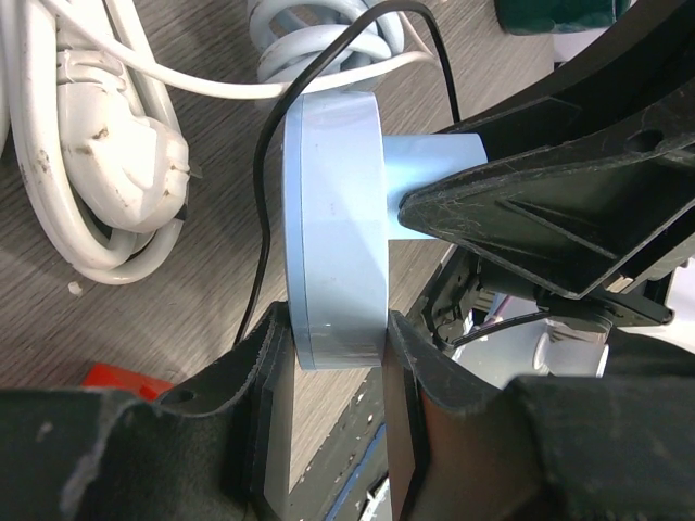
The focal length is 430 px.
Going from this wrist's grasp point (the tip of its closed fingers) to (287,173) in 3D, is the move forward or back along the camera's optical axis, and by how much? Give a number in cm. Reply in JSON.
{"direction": "back", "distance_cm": 3.6}

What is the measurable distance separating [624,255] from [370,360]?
9.9 centimetres

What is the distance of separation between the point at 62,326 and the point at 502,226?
0.526 feet

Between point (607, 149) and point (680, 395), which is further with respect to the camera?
point (607, 149)

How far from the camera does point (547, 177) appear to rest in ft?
0.467

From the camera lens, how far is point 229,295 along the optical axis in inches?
7.75

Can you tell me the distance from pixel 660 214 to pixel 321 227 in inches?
4.44

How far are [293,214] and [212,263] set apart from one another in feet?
0.289

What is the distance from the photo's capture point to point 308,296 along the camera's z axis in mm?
115

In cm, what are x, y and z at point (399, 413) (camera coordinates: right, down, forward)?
(1.1, 3.1, 8.9)

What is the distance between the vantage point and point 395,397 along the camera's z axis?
95 mm

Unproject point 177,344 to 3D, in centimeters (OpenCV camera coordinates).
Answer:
(-7.3, 3.5, 18.0)

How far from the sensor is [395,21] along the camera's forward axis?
14.7 centimetres

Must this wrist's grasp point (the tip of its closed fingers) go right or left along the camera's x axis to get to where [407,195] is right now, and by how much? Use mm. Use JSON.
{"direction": "right", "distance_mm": 25}

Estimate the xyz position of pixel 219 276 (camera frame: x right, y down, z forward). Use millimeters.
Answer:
(-57, 6, 190)

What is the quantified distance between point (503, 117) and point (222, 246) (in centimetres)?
13.0

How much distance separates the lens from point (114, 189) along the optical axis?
0.374 ft

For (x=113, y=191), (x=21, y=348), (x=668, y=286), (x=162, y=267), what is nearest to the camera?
(x=113, y=191)

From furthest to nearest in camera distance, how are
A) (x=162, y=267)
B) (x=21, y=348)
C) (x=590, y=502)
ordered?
(x=162, y=267)
(x=21, y=348)
(x=590, y=502)

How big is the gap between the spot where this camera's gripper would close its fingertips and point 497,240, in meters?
0.070

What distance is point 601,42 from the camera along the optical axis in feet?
0.531

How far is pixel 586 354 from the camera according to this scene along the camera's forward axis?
2.336 feet

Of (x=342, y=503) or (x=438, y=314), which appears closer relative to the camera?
(x=342, y=503)

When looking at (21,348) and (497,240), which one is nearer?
(21,348)

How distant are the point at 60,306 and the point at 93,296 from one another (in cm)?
1.1

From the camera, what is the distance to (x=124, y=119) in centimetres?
11.4

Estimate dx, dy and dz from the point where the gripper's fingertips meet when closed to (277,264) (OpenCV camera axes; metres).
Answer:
(-0.033, -0.018, 0.067)
